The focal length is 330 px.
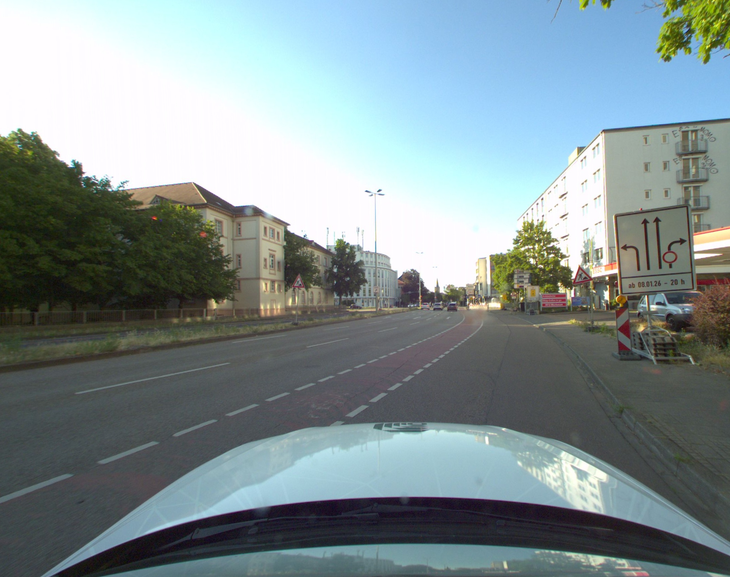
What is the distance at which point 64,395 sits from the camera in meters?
5.79

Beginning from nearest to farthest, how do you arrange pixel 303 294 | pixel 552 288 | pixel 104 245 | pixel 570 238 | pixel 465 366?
1. pixel 465 366
2. pixel 104 245
3. pixel 552 288
4. pixel 570 238
5. pixel 303 294

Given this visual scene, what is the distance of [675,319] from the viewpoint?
10.6 m

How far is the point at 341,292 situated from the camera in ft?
235

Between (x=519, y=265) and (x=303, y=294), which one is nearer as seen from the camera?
(x=519, y=265)

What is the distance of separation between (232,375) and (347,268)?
6427 centimetres

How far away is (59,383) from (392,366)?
6.44m

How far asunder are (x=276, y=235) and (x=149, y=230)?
793 inches

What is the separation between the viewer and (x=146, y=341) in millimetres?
11166

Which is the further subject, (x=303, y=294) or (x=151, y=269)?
(x=303, y=294)

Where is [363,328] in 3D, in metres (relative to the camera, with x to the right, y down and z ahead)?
(0.00, 2.30, 18.96)

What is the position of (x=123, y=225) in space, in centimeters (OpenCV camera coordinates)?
(-1734, -445, 2570)

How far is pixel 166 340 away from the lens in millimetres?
11700

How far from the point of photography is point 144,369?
7.94 m

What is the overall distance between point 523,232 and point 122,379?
40027 millimetres

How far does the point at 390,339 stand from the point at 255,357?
5601 millimetres

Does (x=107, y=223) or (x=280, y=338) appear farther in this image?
(x=107, y=223)

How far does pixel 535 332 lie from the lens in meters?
15.5

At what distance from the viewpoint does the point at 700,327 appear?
22.9 feet

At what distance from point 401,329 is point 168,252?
1851 centimetres

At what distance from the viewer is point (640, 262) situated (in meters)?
7.39

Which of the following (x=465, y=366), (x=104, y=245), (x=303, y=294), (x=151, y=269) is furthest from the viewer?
(x=303, y=294)

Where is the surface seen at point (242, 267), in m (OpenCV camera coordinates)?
(-15.03, -2.59, 42.51)
